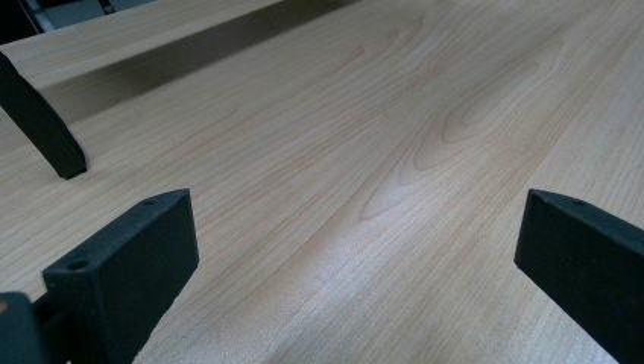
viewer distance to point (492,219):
0.10 metres.
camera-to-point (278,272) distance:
0.10 metres.
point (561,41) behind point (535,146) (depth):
0.07 metres.
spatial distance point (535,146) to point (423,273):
0.08 metres.
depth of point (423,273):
0.09 metres.
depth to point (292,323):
0.08 metres.
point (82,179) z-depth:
0.13 metres.
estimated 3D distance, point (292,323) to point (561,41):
0.23 metres.
